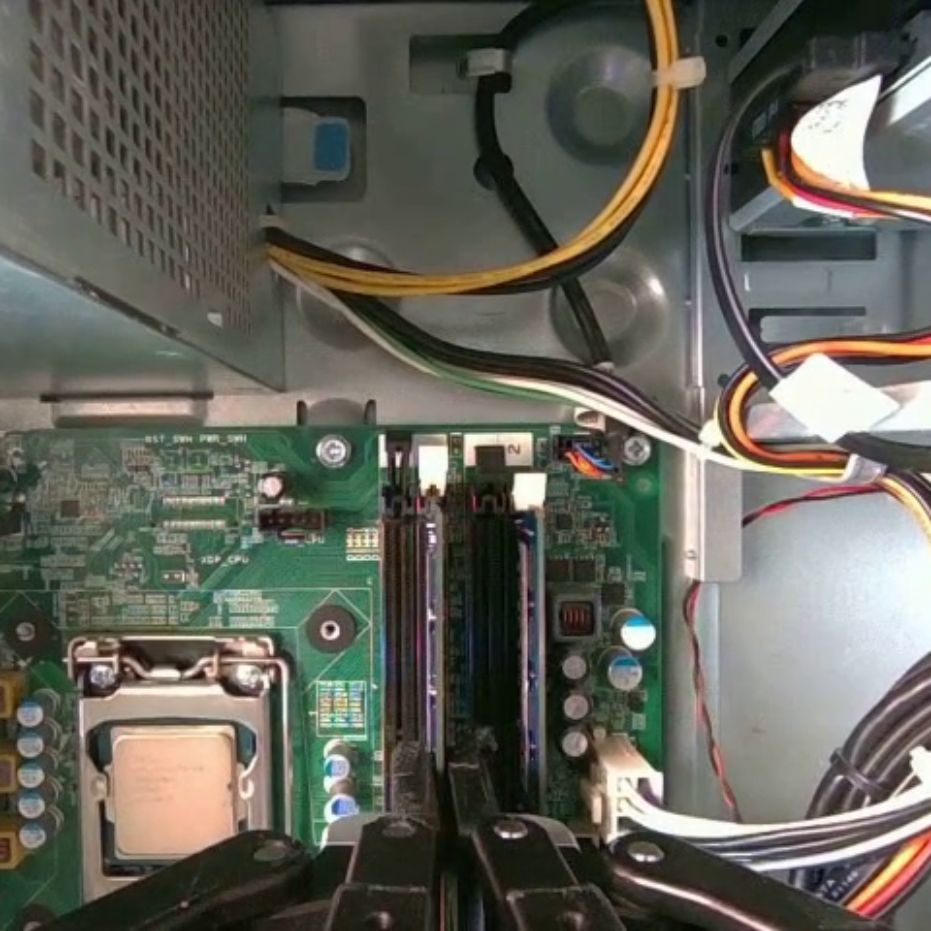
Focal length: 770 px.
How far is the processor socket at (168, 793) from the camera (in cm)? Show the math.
Real span ~ 3.0 cm
Edge pixels: (111, 793), (235, 793)
Apparent span = 235 - 111 = 124 px
Depth = focal length * real span / apparent span = 770 * 3.0 / 124 = 18.6 cm
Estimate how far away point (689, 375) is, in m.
0.192
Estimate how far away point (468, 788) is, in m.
0.127
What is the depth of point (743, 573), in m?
0.197
